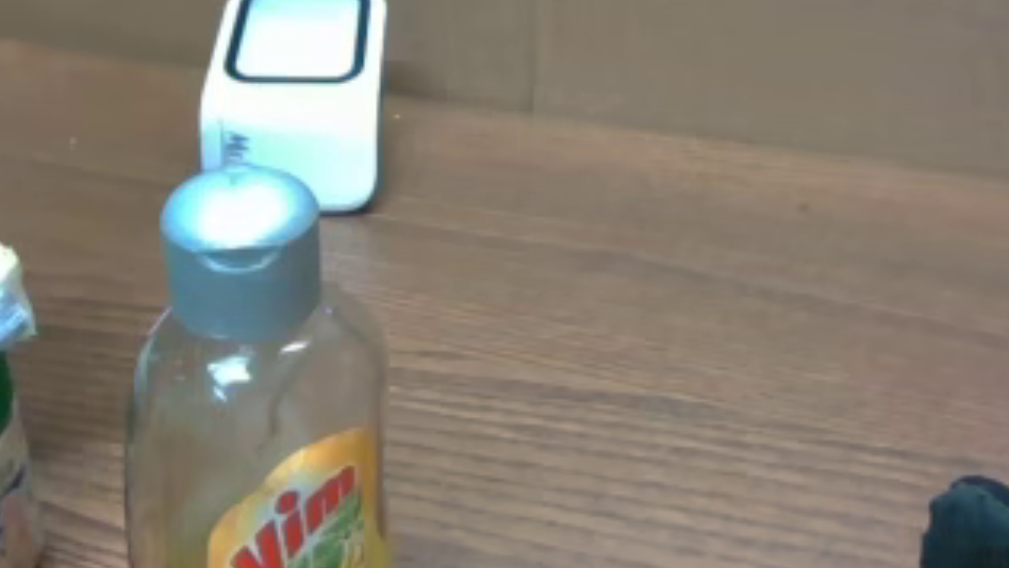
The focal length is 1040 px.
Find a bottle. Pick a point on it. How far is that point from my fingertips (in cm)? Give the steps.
Where the fingertips would meet: at (429, 526), depth ≈ 9.5 cm
Bottle: at (260, 550), depth ≈ 22.0 cm
Ahead = object depth - fingertip depth = 22.0 - 9.5 = 12.5 cm
Right of the fingertips ≈ -3.6 cm
Down from the fingertips ≈ 5.2 cm
Distance = √(ahead² + right² + down²) = √(12.5² + (-3.6)² + 5.2²) = 14.0 cm
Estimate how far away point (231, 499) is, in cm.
21.6
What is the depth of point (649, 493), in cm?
35.7
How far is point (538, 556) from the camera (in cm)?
33.0
